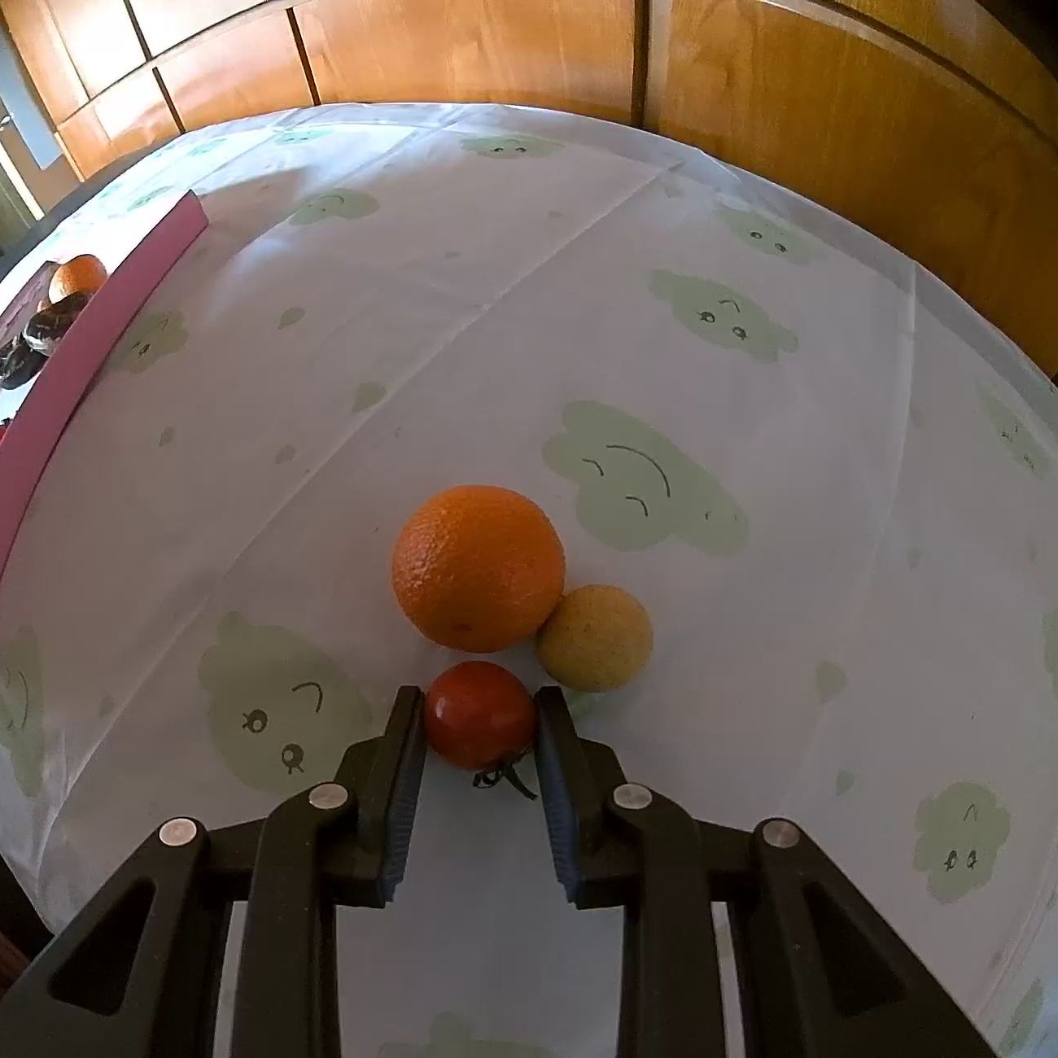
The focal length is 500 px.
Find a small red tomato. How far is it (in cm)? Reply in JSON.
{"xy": [482, 718], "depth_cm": 10.5}
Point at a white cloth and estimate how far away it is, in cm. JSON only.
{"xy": [898, 655], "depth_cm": 11.7}
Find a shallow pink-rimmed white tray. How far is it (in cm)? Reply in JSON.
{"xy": [143, 266], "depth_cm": 19.5}
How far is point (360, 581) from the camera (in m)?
0.14
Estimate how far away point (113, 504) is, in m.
0.15
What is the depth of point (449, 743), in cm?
10.6
